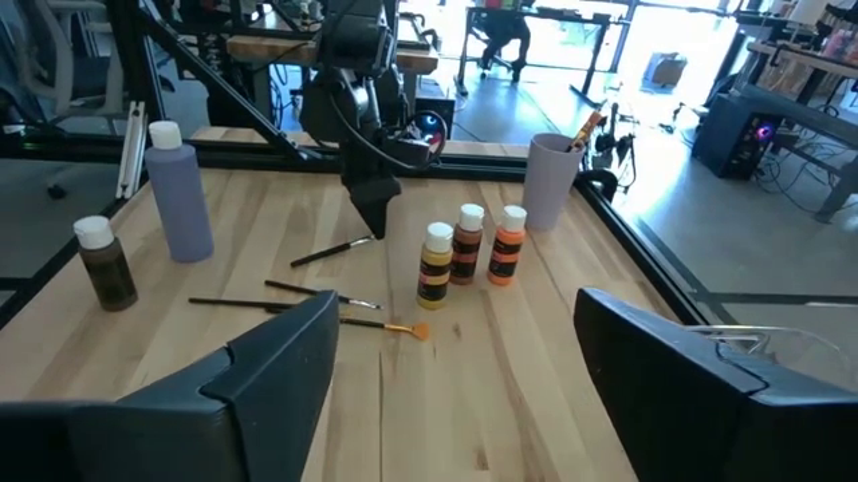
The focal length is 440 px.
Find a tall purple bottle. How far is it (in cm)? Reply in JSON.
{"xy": [170, 155], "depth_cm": 45.5}
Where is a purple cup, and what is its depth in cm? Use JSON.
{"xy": [553, 162], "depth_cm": 60.6}
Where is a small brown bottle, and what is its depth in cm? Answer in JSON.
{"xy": [102, 255], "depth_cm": 41.2}
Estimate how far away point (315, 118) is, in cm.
45.4
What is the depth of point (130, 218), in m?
0.586
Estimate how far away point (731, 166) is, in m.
3.094
